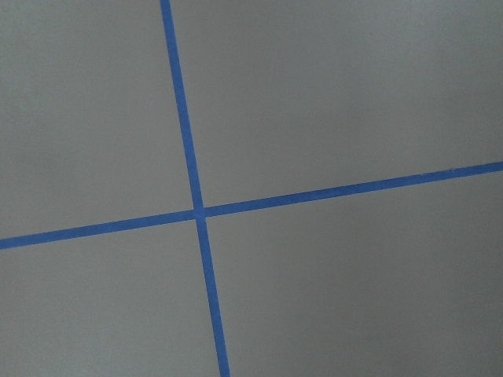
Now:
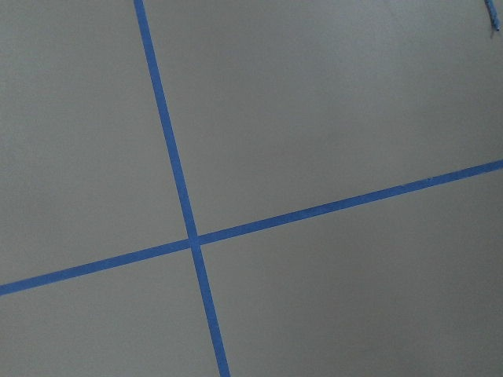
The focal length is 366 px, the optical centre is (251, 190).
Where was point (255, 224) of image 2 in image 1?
[264, 201]
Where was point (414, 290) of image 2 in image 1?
[420, 283]
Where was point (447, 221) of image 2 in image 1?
[464, 215]
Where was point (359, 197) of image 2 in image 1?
[375, 183]
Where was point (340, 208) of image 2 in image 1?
[354, 192]
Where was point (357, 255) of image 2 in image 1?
[366, 242]
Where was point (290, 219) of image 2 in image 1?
[300, 199]
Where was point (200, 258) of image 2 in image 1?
[205, 230]
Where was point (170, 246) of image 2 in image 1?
[175, 215]
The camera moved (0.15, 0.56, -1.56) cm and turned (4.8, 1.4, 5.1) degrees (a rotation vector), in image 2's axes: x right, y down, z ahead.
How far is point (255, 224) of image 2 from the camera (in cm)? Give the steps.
Match in image 1: (264, 201)
Lens distortion: small
Without the rotation = (264, 201) rotated by (-4.8, -1.4, -5.1) degrees = (257, 231)
Parallax in y = 231 - 224 = 7 px, too small to triangulate
Depth ~ 38.8 cm
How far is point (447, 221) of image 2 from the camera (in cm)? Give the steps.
Match in image 1: (464, 215)
Lens distortion: small
Without the rotation = (464, 215) rotated by (-4.8, -1.4, -5.1) degrees = (456, 227)
Parallax in x = 456 - 447 = 9 px, too small to triangulate
Depth ~ 40.2 cm
